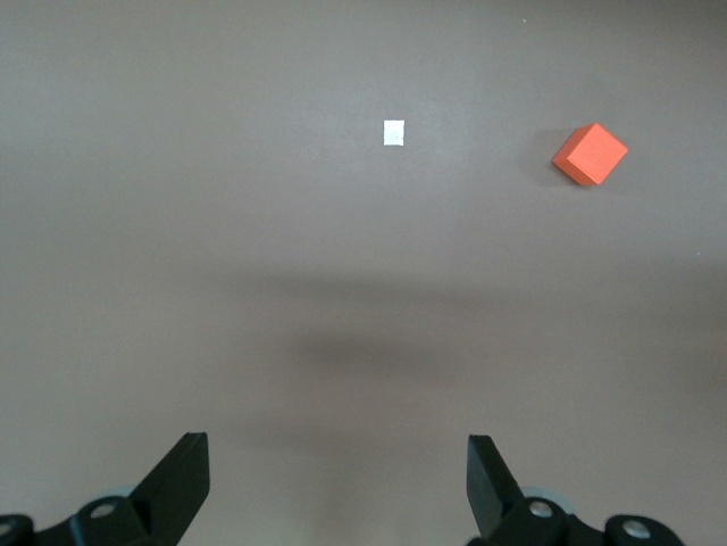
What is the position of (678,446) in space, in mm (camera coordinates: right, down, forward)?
(432, 233, 604)

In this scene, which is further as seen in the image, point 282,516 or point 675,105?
point 282,516

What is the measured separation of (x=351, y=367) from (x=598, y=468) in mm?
377

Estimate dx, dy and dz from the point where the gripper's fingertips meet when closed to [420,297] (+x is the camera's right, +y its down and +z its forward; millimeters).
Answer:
(80, -37, 410)

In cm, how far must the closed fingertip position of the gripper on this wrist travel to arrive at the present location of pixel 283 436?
49.9

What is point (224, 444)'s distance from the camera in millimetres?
629

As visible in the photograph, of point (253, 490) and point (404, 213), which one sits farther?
point (253, 490)

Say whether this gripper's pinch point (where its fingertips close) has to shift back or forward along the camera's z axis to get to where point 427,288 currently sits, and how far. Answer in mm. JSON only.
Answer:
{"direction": "forward", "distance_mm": 408}

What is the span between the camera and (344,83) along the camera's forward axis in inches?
20.66

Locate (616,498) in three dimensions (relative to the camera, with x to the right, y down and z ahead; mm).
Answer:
(357, 316, 624)

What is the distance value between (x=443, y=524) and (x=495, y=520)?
1.993ft

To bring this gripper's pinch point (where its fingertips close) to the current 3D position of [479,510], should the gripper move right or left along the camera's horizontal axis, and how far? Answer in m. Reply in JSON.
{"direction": "right", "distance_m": 0.044}

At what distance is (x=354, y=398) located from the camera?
23.91 inches

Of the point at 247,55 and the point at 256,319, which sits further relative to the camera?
the point at 256,319

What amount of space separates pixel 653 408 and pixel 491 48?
0.52 meters

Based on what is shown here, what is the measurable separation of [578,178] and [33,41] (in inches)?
26.49

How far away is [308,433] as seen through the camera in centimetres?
62.1

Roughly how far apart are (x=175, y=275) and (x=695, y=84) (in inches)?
26.75

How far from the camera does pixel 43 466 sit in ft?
2.13

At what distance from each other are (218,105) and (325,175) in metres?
0.15

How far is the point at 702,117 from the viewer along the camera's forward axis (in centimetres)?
51.8

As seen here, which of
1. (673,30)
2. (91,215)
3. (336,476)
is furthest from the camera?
(336,476)

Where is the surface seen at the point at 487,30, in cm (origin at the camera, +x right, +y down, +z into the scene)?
(14.0, -28.8, 50.8)

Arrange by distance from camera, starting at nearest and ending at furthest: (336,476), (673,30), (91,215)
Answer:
(673,30), (91,215), (336,476)

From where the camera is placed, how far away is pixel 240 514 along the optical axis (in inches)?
25.69

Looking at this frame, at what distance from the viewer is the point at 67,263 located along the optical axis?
58.2cm

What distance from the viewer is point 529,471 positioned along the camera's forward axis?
0.62 meters
